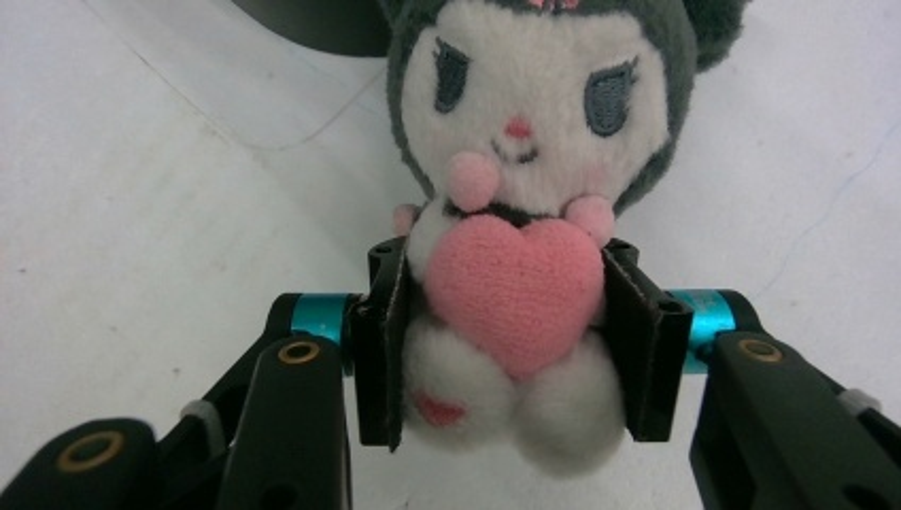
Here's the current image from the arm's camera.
The 3D distance between the pink heart at [515, 281] and the plush toy at [538, 86] comes to 0.027 metres.
For the pink heart, the width is 0.023 metres.
In this image, the depth of the pink heart is roughly 0.059 metres.
